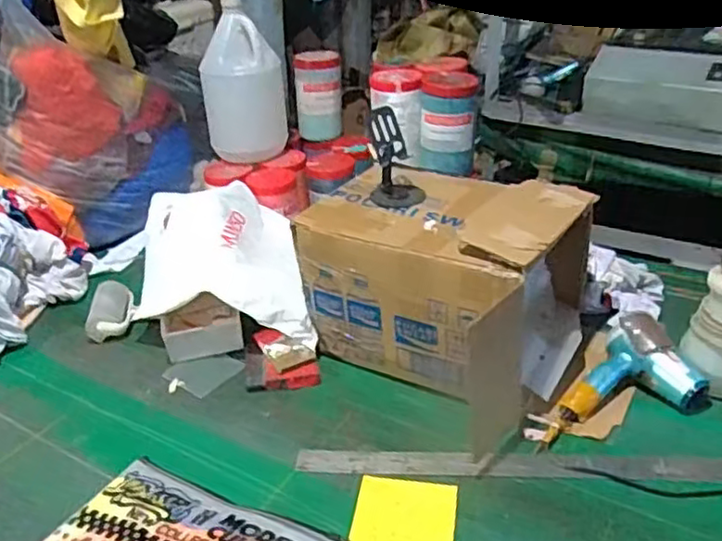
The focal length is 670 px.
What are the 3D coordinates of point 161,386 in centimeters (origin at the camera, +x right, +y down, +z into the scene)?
(-30.4, 17.7, 100.7)

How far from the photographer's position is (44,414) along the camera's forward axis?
0.966 meters

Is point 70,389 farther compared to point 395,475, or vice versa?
point 70,389

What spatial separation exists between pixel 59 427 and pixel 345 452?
0.422 metres

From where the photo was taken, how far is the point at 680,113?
1.780m

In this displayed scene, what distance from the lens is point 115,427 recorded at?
936mm

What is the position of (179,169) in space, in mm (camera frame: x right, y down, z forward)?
(-400, -223, 1453)

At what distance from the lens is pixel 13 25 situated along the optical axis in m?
1.216

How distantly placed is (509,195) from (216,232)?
1.533 ft

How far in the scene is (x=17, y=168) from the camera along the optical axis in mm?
1335

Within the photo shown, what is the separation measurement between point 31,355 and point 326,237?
1.849 ft

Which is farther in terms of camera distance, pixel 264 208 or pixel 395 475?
pixel 264 208

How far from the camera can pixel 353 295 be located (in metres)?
0.944

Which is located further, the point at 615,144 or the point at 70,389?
the point at 615,144

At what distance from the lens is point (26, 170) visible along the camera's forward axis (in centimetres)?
132.4

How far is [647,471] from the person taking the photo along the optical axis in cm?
80.6

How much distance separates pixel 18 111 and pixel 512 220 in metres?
0.989

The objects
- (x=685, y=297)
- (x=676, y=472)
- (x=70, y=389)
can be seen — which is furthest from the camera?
(x=685, y=297)

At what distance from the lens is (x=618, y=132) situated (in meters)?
1.859

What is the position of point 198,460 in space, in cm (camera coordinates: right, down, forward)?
(-21.1, 24.8, 85.9)

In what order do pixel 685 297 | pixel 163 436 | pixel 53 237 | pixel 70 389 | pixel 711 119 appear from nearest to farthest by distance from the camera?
pixel 163 436 < pixel 70 389 < pixel 685 297 < pixel 53 237 < pixel 711 119

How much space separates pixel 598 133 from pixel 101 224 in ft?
4.399

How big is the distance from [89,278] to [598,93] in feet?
4.669
